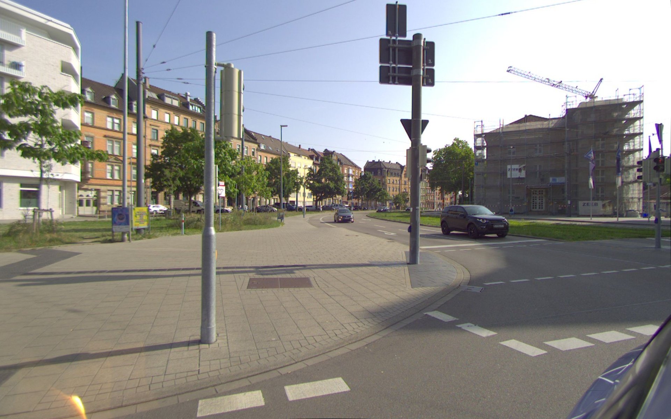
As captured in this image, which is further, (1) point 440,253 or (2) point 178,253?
(1) point 440,253

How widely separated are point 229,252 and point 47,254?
15.6 ft

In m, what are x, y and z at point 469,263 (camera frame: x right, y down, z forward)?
(3.92, 1.59, 9.82)

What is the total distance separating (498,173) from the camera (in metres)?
55.0

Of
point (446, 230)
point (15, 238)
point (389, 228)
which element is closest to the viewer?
point (15, 238)

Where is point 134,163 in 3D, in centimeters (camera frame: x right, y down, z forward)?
(-3183, -660, 5630)

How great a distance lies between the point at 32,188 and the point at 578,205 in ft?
217

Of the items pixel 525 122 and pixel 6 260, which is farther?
pixel 525 122

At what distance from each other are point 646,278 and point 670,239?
10.1 metres

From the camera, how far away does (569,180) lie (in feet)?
158

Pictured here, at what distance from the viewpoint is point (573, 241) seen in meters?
14.5

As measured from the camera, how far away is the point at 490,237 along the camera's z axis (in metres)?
17.1

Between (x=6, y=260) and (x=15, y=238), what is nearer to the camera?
(x=6, y=260)

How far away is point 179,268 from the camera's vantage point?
26.1ft

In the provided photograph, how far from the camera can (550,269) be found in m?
8.66

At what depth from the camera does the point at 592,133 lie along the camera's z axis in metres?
46.9

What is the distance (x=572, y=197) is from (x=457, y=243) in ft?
153

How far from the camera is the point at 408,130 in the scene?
9.82m

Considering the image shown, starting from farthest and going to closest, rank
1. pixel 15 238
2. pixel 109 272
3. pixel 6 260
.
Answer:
pixel 15 238, pixel 6 260, pixel 109 272

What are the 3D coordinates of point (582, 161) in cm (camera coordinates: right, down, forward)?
(3526, -599, 4869)

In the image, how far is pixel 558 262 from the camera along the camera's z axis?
9.56m

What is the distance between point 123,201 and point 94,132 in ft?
157

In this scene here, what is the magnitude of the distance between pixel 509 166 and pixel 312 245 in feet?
162
